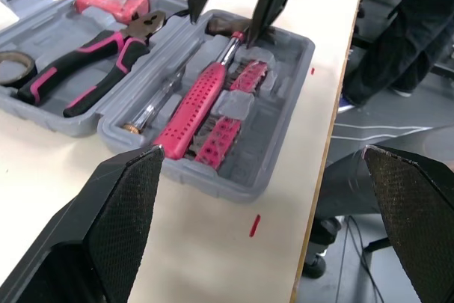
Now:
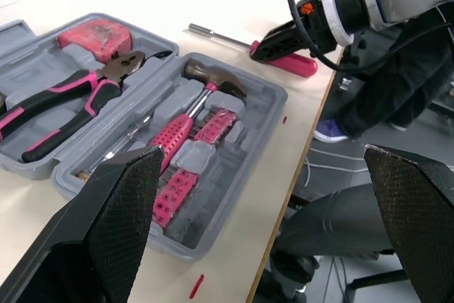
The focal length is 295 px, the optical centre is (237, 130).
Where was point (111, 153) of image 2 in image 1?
[151, 106]
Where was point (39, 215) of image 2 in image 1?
[90, 168]
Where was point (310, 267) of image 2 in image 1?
[332, 229]
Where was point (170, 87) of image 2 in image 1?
[196, 43]
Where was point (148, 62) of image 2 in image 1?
[170, 21]
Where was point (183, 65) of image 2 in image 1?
[206, 22]
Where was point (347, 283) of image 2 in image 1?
[363, 247]
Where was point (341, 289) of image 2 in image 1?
[358, 252]
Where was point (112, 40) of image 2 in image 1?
[130, 1]
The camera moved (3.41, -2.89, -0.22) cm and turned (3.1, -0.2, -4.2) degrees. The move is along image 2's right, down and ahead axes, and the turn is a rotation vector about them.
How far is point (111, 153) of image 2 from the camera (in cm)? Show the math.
Match in image 1: (151, 106)
Lens distortion: small
Without the rotation = (151, 106) rotated by (-3.1, 0.2, 4.2) degrees = (154, 116)
Parallax in x = 154 - 111 = 43 px
Pixels from centre = 154 - 237 = -83 px
Depth = (focal length × move right - pixels from centre × move ahead) / parallax = (295 × 3.41 - (-83) × (-0.22)) / 43 = (1005.95 - 18.26) / 43 = 987.69 / 43 = 23.0 cm
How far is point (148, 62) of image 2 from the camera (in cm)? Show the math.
Match in image 1: (170, 21)
Lens distortion: small
Without the rotation = (170, 21) rotated by (-3.1, 0.2, 4.2) degrees = (180, 34)
Parallax in x = 180 - 148 = 32 px
Pixels from centre = 180 - 237 = -57 px
Depth = (focal length × move right - pixels from centre × move ahead) / parallax = (295 × 3.41 - (-57) × (-0.22)) / 32 = (1005.95 - 12.54) / 32 = 993.41 / 32 = 31.0 cm
